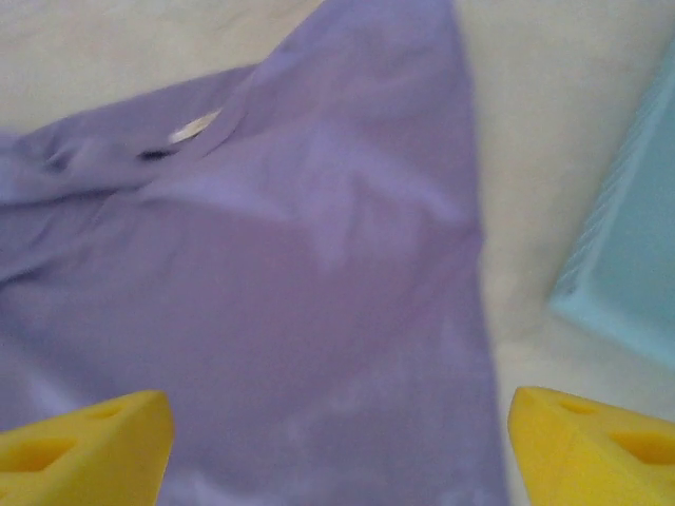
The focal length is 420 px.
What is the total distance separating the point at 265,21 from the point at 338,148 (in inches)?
6.01

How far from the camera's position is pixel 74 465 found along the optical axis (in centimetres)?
6.3

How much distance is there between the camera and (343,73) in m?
0.355

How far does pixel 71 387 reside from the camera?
1.074ft

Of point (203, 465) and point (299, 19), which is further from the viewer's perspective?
point (299, 19)

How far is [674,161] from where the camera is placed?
288mm

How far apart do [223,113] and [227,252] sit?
0.420 feet

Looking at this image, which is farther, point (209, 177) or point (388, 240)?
point (209, 177)

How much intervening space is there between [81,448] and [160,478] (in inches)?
1.21

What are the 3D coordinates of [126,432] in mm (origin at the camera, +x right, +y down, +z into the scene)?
(-38, 33, 76)

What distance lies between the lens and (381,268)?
1.015 feet

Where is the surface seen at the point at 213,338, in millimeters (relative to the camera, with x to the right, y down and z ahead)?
(-91, 65, 318)

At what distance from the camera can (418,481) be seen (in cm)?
27.2

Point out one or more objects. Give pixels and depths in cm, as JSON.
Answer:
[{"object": "basket", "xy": [633, 274], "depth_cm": 27.8}]

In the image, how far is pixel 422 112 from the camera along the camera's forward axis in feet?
1.095

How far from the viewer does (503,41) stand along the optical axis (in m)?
0.337

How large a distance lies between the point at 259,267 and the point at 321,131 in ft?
0.406
